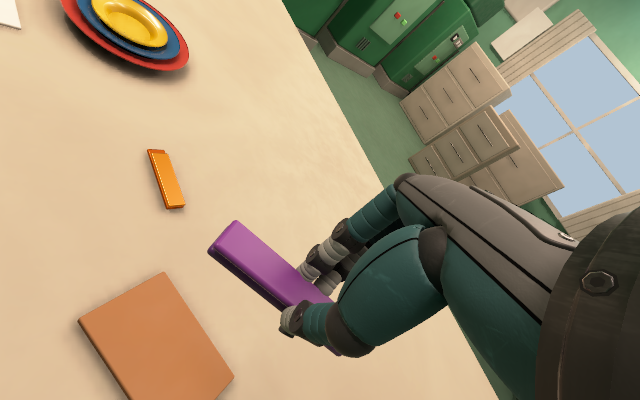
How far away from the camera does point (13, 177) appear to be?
0.264 m

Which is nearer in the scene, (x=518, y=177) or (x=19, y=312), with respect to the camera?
(x=19, y=312)

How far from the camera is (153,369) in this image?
0.259 metres

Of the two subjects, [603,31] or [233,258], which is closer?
[233,258]

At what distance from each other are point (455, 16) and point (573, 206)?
345.0 cm

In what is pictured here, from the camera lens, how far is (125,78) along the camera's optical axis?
0.402m

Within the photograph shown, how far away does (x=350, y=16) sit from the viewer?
10.689 feet

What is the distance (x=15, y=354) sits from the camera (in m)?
0.214

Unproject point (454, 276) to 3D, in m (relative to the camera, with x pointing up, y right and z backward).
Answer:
(-0.018, 0.031, -0.064)

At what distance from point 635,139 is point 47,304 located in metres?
6.070

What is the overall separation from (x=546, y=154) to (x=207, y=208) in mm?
5734

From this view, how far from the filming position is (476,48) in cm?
417.1

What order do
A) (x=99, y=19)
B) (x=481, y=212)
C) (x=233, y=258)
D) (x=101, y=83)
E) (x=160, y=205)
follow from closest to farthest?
(x=481, y=212) < (x=233, y=258) < (x=160, y=205) < (x=101, y=83) < (x=99, y=19)

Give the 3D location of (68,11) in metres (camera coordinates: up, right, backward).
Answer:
(0.250, -0.333, -0.368)

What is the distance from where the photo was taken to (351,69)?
392.6 centimetres

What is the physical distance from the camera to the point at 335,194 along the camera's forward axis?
63.9cm

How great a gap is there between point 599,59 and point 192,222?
19.866 ft

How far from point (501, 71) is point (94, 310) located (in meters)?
6.062

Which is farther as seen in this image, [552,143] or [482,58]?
[552,143]

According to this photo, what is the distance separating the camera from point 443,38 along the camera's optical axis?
162.12 inches

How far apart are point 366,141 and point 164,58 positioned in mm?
2732

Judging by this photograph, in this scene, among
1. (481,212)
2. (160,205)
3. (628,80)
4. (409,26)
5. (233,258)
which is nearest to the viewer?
(481,212)

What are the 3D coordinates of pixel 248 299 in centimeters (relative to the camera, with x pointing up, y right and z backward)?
(-13.2, -9.5, -36.8)
